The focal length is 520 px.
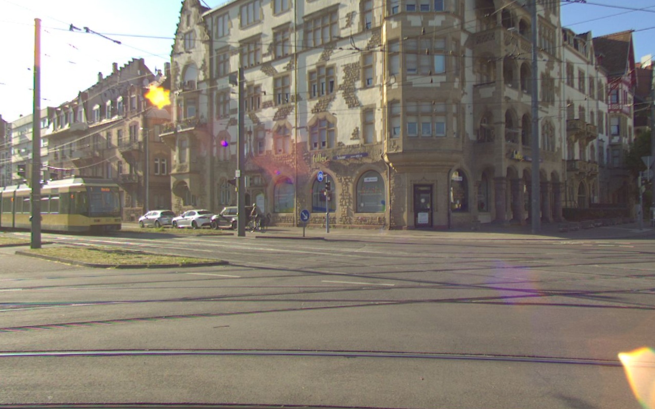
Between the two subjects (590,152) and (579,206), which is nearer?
(579,206)

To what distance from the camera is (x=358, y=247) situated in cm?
1786

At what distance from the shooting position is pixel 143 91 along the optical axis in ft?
182

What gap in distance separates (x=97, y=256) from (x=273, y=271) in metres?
5.94

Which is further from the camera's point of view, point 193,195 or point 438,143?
point 193,195

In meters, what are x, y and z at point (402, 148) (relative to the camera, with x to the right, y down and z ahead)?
(4.37, -3.15, 29.90)

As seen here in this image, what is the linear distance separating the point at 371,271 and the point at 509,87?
86.7 ft

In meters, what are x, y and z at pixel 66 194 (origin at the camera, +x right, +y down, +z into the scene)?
(-18.48, -0.71, 36.66)

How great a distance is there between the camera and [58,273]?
37.7 ft

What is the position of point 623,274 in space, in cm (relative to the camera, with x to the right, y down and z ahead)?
(587, 135, 1022)

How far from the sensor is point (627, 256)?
13.6 metres

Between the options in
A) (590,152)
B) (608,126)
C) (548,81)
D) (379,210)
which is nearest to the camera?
(379,210)

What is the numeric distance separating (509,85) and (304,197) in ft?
51.6

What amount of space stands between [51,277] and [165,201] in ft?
154

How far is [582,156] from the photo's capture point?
1999 inches

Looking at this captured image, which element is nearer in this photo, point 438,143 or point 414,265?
point 414,265

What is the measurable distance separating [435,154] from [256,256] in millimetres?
17945

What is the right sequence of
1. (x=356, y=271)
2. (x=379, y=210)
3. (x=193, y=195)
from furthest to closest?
(x=193, y=195), (x=379, y=210), (x=356, y=271)

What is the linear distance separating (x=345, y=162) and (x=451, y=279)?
25.0 m

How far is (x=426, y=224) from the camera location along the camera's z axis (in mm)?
31360

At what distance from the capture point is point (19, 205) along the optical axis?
3664cm

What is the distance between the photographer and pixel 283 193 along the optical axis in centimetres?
4004

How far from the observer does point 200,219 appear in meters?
39.2
